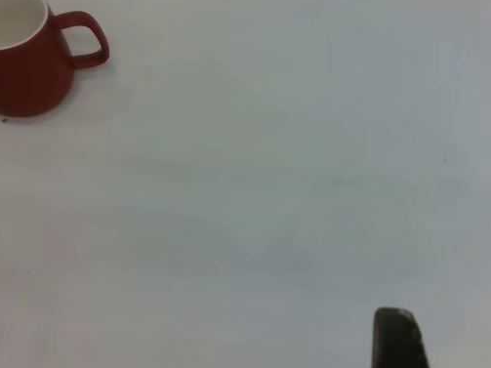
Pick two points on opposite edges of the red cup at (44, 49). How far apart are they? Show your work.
Actual size ≈ 9.9 cm
Opposite edges: (44, 1), (44, 111)
Size in the image = 111 − 1 = 110 px
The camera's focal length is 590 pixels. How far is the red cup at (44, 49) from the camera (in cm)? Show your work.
Distance from the camera = focal length × actual size / size in the image = 590 × 9.9 / 110 = 53.1 cm
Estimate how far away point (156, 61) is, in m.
0.592
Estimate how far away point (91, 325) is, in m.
0.456
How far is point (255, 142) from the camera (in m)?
0.555
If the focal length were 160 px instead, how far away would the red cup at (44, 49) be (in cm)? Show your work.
Distance from the camera = focal length × actual size / size in the image = 160 × 9.9 / 110 = 14.4 cm
